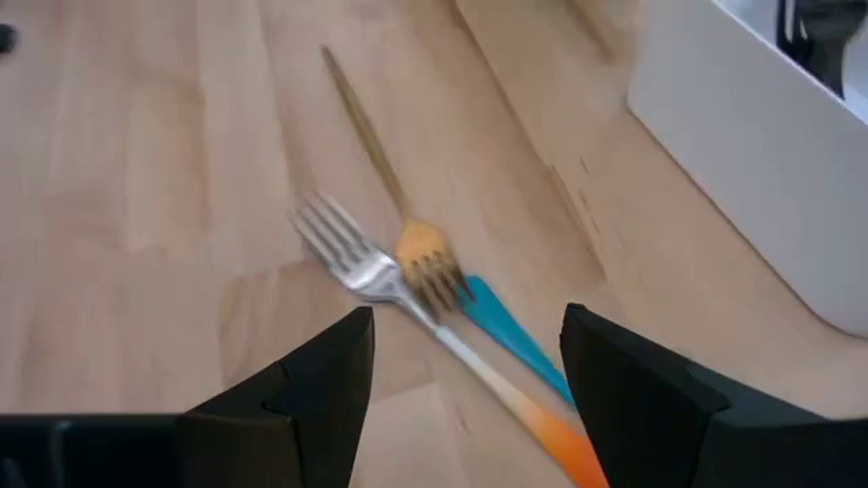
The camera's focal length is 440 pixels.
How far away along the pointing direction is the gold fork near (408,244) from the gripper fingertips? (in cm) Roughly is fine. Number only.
11
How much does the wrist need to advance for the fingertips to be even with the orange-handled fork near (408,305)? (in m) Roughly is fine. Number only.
0.09
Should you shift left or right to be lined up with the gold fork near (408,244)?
left
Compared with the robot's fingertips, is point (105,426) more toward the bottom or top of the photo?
bottom
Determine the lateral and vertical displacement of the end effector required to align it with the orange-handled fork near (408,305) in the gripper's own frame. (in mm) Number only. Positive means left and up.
+22, -43
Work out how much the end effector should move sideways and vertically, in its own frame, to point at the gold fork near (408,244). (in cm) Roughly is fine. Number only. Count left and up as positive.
+2, -2
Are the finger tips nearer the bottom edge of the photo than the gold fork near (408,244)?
yes
